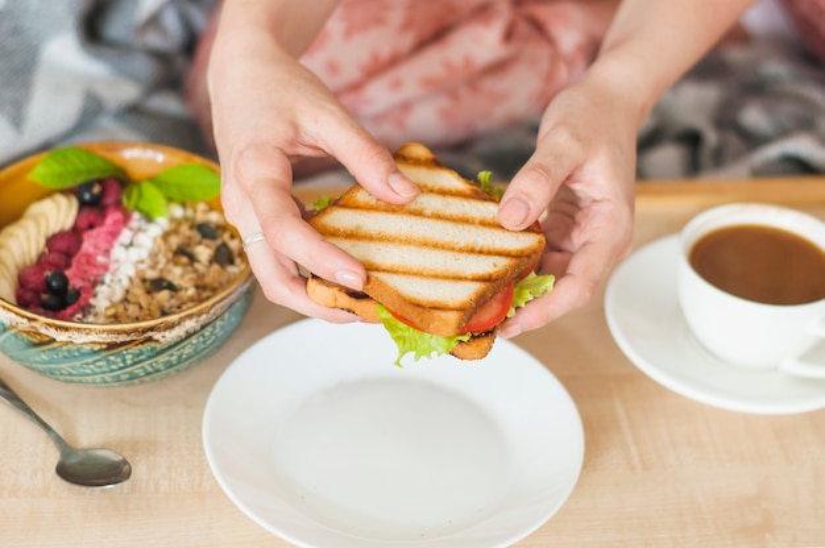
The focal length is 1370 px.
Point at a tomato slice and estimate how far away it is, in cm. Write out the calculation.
Pixel: (490, 311)
Edge pixels: (461, 332), (514, 285)
Size in pixels = sqrt((514 - 461)^2 + (332 - 285)^2) = 71 px
True size: about 3.5 cm
Distance = focal length * true size / size in pixels = 1370 * 3.5 / 71 = 67.5 cm
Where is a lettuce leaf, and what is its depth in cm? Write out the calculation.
Pixel: (447, 344)
Edge pixels: (396, 345), (552, 285)
Size in pixels = sqrt((552 - 396)^2 + (345 - 285)^2) = 167 px
True size: about 8.2 cm
Distance = focal length * true size / size in pixels = 1370 * 8.2 / 167 = 67.3 cm
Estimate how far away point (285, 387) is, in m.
0.722
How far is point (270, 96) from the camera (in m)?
0.709
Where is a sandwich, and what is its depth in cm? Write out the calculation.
Pixel: (431, 260)
Edge pixels: (310, 218), (534, 297)
Size in pixels = sqrt((534 - 310)^2 + (297 - 218)^2) = 238 px
True size: about 11.9 cm
Distance = focal length * true size / size in pixels = 1370 * 11.9 / 238 = 68.5 cm
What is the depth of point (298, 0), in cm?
80.6
